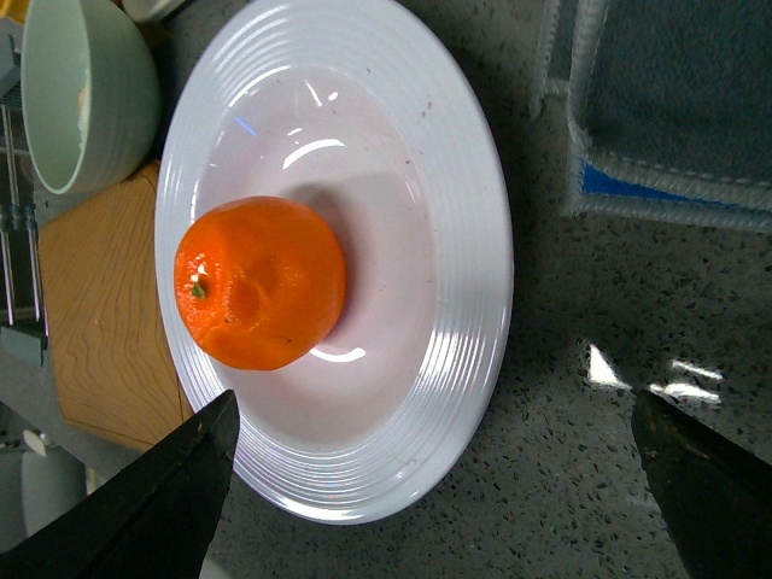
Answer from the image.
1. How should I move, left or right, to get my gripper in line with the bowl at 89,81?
left
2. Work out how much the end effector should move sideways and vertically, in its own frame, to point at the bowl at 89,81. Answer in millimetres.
left 176 / up 40
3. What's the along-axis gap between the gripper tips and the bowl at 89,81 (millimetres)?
215
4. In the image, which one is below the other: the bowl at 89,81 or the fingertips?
the fingertips
